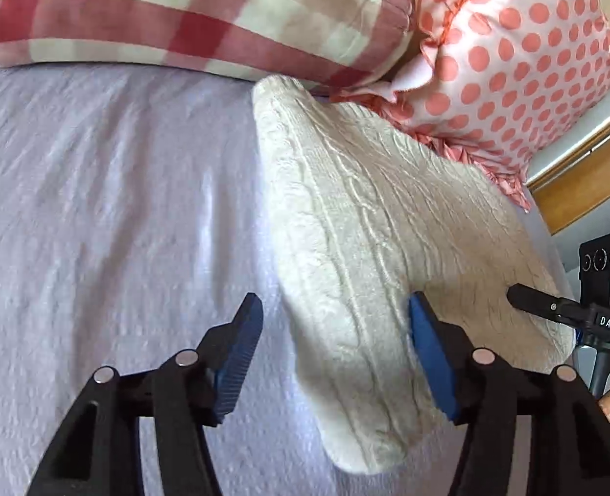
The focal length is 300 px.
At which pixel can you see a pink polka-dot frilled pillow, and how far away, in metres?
(523,53), 0.207 metres

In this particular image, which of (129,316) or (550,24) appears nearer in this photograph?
(129,316)

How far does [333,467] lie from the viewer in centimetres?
11.7

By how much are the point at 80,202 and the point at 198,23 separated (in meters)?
0.12

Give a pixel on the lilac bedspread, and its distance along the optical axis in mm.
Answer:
(92, 209), 114 mm

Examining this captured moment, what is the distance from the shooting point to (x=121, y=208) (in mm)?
123

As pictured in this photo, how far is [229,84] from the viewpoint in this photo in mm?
195

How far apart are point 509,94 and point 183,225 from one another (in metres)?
0.36

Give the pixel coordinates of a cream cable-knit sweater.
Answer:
(366, 248)

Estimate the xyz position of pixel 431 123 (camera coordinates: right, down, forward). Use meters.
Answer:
(0.133, -0.133, 0.282)

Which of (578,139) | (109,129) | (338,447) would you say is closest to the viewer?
(338,447)

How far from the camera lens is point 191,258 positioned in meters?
0.13

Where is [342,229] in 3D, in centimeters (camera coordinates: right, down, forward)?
(1.6, -0.8, 12.6)

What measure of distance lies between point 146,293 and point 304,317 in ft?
0.22

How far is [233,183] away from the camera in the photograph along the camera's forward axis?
164 millimetres

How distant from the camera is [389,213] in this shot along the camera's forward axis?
0.14 m

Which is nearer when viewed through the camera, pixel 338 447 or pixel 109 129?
pixel 338 447

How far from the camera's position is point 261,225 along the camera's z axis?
0.16 metres

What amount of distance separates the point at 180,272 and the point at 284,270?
0.05 meters

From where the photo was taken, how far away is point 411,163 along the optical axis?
21.7cm
